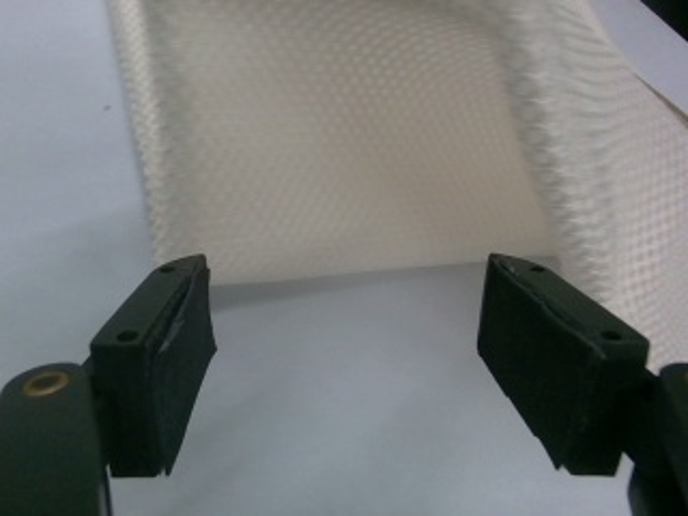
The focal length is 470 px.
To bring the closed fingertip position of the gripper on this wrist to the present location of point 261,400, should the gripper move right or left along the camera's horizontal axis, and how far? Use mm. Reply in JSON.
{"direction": "left", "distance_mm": 28}

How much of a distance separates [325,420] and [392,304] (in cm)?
6.0

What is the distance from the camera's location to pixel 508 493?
18.4 centimetres

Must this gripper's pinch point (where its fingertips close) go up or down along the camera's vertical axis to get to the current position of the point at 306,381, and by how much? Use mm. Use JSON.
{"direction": "down", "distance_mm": 38}

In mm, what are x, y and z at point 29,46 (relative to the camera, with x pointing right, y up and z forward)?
(-137, 92, 190)

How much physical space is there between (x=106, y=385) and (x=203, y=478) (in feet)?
0.303

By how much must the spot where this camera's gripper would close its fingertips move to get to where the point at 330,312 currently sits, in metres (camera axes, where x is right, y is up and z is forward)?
(-0.005, -0.015, 0.075)

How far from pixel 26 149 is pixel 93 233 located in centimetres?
4.4

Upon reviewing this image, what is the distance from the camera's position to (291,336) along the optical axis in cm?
17.7

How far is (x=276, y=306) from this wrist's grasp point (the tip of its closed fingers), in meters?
0.072

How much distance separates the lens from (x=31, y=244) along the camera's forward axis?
0.153 meters

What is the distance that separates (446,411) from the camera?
190mm

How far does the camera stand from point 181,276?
0.293ft

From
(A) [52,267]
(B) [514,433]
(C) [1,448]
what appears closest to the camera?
(C) [1,448]

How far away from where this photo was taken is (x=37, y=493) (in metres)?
0.046

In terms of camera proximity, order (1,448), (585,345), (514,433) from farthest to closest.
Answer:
(514,433) → (585,345) → (1,448)

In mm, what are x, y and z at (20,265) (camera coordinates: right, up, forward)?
(-110, -3, 148)

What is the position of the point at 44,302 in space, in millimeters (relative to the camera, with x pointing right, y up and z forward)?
(-100, -15, 146)

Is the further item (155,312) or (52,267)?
(52,267)

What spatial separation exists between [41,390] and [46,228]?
0.394 feet

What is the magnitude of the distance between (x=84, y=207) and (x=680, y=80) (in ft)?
1.664

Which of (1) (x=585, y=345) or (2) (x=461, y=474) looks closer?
(1) (x=585, y=345)

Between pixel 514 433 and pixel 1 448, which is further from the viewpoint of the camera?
pixel 514 433

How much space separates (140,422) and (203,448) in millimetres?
88

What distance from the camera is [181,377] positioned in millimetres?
81

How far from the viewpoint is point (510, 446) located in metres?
0.195

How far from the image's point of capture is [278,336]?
175mm
